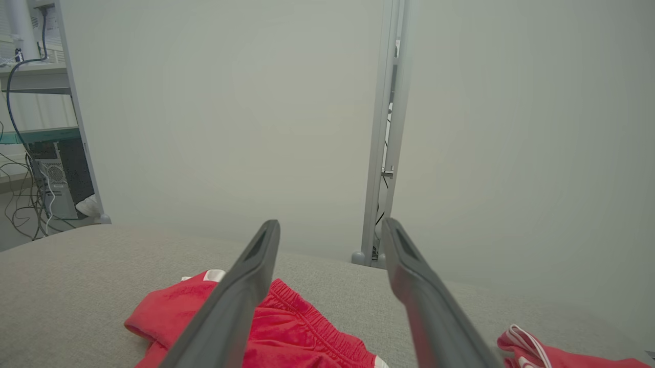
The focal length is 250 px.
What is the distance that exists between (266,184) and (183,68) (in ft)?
1.333

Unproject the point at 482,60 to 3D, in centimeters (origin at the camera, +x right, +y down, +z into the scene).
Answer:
(34.7, -27.2, 54.8)

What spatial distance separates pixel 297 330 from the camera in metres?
0.230

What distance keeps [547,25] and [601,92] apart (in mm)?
182

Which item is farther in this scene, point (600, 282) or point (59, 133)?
point (59, 133)

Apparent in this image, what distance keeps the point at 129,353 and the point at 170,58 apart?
74.9 cm

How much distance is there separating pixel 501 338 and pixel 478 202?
0.428m

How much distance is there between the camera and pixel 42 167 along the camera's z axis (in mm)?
1121

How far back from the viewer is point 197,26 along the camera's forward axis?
672 millimetres

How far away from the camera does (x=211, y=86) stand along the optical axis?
709mm

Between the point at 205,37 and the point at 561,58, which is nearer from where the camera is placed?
the point at 561,58

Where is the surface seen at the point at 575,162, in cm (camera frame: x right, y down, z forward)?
(56.1, -4.6, 54.6)

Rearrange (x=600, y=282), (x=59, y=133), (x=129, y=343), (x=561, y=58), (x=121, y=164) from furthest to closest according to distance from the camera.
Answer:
(x=59, y=133) > (x=121, y=164) > (x=600, y=282) > (x=561, y=58) > (x=129, y=343)

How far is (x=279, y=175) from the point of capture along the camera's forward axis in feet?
2.409

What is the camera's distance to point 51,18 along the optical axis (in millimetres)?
792

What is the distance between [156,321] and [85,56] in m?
0.969

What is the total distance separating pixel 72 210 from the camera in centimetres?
118.2

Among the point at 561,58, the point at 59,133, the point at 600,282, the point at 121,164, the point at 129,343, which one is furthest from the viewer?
the point at 59,133

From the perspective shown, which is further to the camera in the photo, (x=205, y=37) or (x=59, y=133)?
(x=59, y=133)

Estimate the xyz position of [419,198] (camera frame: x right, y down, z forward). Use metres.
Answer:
(0.246, 0.039, 0.666)

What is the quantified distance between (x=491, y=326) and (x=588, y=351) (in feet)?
0.368

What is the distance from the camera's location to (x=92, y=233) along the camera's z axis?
0.516m

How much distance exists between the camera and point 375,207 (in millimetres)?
706
